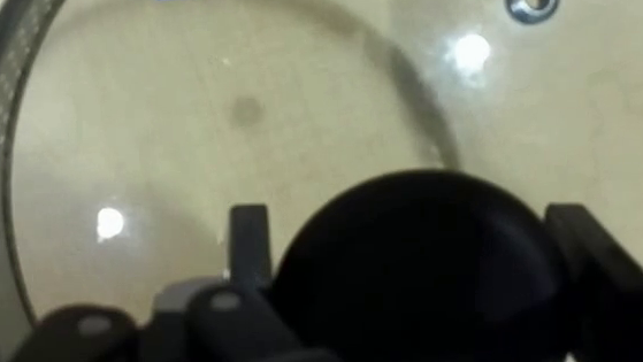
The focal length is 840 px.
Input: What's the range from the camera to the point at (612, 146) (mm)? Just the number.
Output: 370
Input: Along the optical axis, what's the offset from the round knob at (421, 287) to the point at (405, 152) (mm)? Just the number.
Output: 231
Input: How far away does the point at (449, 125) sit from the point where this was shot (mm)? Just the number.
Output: 370
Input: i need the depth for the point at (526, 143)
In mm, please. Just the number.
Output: 371
